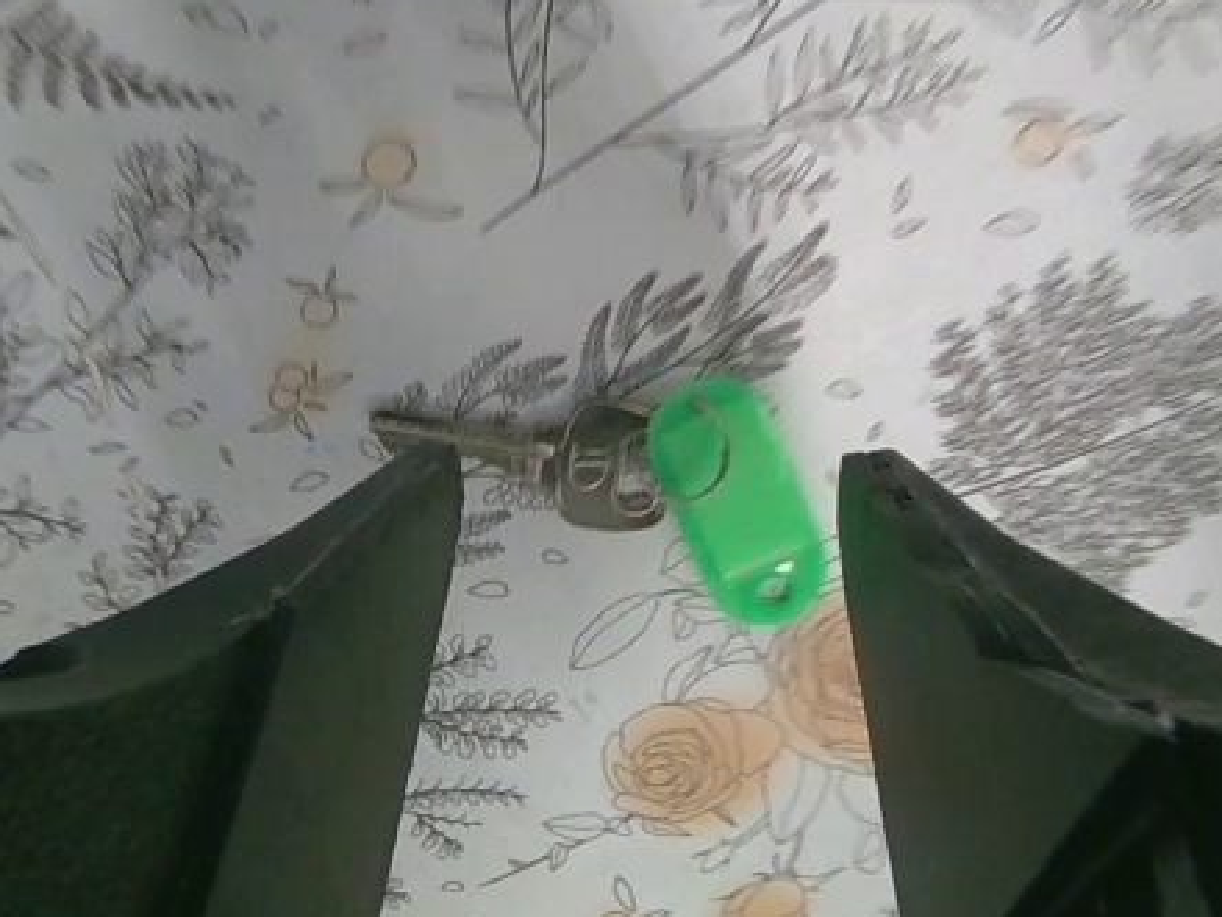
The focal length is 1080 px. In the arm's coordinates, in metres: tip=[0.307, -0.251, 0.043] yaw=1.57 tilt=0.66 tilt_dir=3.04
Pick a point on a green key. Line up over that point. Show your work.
Green key: at (723, 468)
Where the gripper would land: (628, 397)
Error right in the picture ≈ 0.016 m
Error up in the picture ≈ -0.011 m
Picture right, in the arm's axes = (cos(yaw), sin(yaw)) = (cos(1.57), sin(1.57)) = (0.001, 1.000)
Picture up, in the arm's axes = (-sin(yaw), cos(yaw)) = (-1.000, 0.001)
Move = error right × picture right + error up × picture up = 0.016 × (0.001, 1.000) + (-0.011) × (-1.000, 0.001) = (0.011, 0.016) m
Goal = tip + move = (0.307, -0.251) + (0.011, 0.016) = (0.318, -0.235) m
Distance to move = √(0.011² + 0.016²) = 0.019 m
Lined up before moving (within 0.02 m)? 0.019 < 0.02, so yes
